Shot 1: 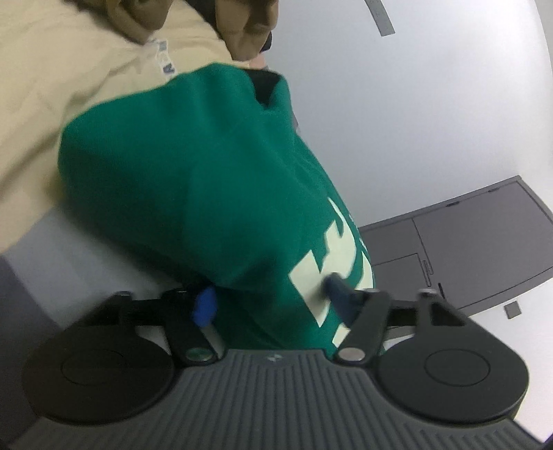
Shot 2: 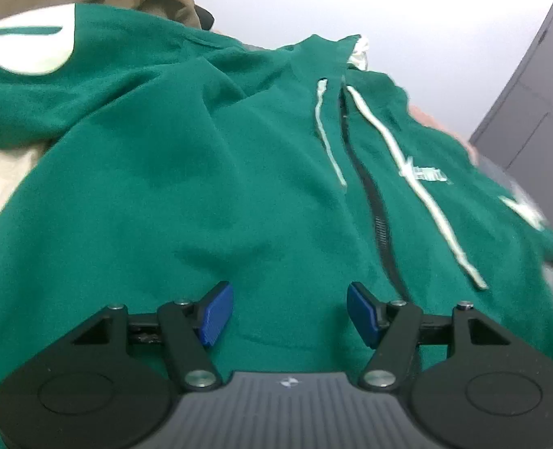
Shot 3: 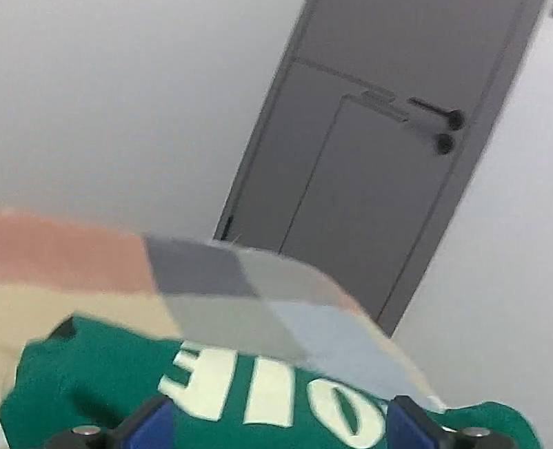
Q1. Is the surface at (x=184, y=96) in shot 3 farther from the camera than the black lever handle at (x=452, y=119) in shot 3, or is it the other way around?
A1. surface at (x=184, y=96) in shot 3

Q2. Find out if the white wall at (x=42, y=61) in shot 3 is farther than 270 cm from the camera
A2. No.

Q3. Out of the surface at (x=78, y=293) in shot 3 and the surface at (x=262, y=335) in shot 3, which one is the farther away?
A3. surface at (x=262, y=335) in shot 3

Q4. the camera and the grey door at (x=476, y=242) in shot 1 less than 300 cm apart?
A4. Yes.

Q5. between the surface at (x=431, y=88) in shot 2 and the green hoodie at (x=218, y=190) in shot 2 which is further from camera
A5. surface at (x=431, y=88) in shot 2

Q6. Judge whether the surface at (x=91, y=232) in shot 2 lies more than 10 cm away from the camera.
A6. Yes.

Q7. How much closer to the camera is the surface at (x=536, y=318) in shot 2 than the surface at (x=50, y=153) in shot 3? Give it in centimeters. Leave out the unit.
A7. 134

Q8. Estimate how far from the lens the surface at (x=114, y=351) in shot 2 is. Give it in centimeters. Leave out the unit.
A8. 7

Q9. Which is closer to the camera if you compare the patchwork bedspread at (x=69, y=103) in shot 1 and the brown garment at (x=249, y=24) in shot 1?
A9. patchwork bedspread

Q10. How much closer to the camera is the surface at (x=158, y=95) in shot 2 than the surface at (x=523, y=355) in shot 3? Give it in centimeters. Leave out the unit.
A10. 91

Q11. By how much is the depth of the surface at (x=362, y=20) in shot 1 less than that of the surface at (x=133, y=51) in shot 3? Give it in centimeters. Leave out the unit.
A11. 50

